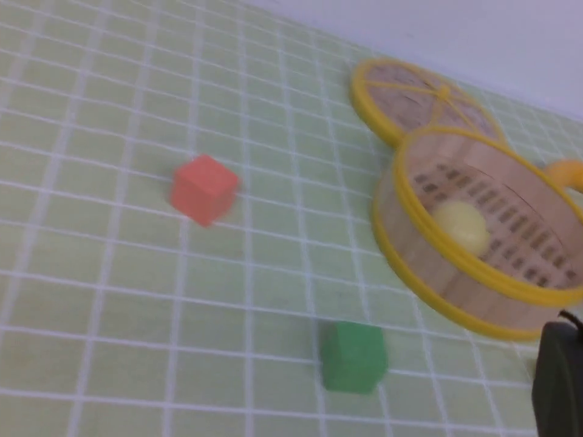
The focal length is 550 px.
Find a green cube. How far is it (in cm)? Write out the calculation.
Pixel: (353, 355)
Opposite edges: (354, 323), (354, 392)
Apparent span = 392 − 323 = 69 px
Physical span ≈ 4.8 cm
Depth = focal length × physical span ÷ apparent span = 550 × 4.8 ÷ 69 = 38.3 cm
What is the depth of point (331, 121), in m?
0.622
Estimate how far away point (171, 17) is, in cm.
62.8
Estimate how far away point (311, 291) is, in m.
0.434
